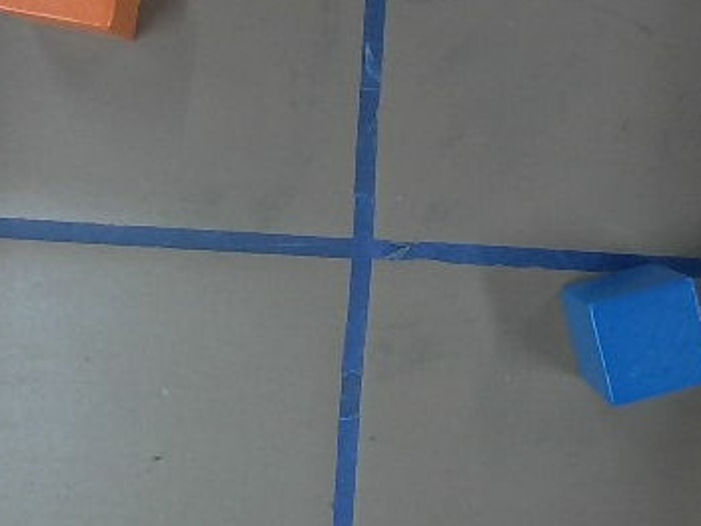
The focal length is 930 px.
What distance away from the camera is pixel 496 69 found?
0.442 metres

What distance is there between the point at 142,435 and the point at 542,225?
0.725ft

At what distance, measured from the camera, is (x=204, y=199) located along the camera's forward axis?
17.56 inches

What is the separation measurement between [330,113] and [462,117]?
63 mm

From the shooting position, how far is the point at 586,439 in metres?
0.467

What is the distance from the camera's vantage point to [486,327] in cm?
45.8

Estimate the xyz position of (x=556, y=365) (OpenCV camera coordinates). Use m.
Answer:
(0.102, 0.051, 0.462)

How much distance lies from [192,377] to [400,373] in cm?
10.2

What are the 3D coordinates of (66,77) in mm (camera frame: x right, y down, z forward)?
(-133, -87, 437)

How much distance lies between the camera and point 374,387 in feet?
1.510

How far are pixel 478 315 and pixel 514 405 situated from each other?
4.9 centimetres

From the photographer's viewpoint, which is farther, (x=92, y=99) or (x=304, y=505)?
(x=304, y=505)

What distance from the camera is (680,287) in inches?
16.02

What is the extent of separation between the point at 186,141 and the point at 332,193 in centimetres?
7.4

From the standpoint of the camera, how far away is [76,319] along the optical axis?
0.451 meters

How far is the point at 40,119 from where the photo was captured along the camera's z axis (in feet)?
1.440

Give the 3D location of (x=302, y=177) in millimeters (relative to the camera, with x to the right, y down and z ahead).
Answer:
(-23, -41, 446)

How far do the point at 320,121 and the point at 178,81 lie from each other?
0.069 meters

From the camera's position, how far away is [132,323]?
0.453 m
